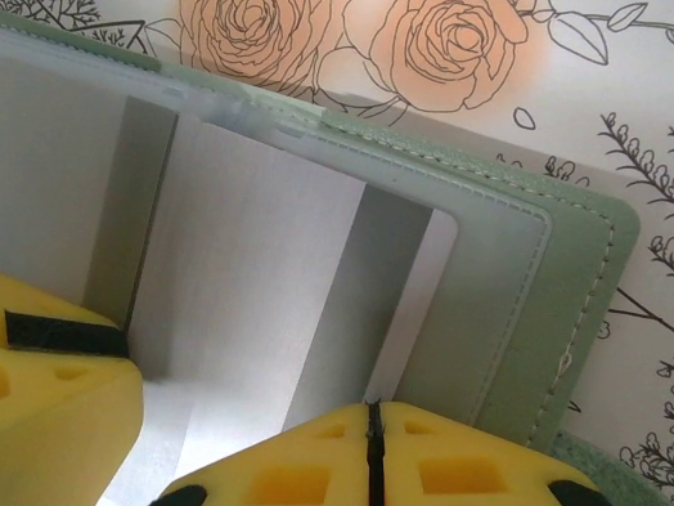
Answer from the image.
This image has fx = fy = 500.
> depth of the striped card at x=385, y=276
Around 9.6 centimetres
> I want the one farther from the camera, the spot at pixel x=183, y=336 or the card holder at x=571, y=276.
The spot at pixel x=183, y=336
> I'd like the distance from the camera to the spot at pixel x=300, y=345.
Around 10.3 centimetres
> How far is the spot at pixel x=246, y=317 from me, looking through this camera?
Around 10.6 centimetres
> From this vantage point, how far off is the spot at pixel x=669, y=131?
Around 7.7 centimetres
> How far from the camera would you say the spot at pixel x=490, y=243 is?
Around 8.9 centimetres
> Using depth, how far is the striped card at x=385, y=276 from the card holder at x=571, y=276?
Around 3.3 centimetres
